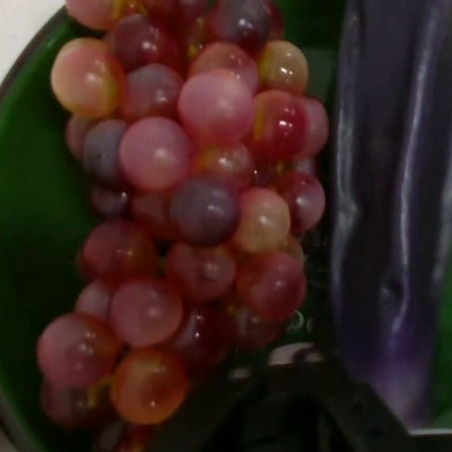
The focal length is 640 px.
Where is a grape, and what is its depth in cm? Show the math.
Pixel: (185, 212)
Opposite edges: (169, 211), (239, 211)
Span in pixels = 239 - 169 = 70 px
Real span ~ 1.9 cm
Distance = focal length * real span / span in pixels = 640 * 1.9 / 70 = 17.4 cm
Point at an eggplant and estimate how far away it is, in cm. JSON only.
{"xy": [403, 203], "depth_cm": 18.9}
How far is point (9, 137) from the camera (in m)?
0.21
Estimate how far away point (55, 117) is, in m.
0.22
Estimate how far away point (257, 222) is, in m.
0.18
